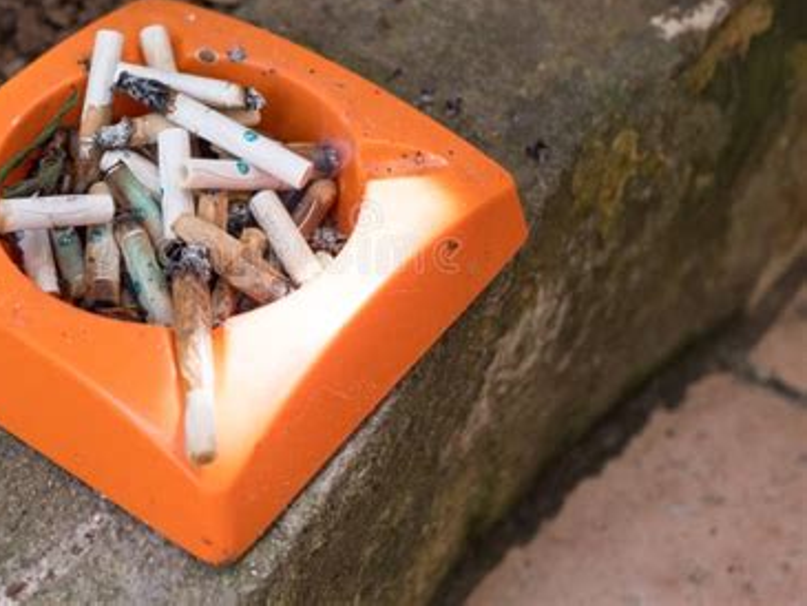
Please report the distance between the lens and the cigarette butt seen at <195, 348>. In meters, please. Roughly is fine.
0.50

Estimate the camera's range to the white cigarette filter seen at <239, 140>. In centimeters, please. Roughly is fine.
54

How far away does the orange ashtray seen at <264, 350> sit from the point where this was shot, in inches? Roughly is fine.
20

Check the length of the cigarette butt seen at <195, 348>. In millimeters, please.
49

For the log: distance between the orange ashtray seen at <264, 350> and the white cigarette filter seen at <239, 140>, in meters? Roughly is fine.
0.06

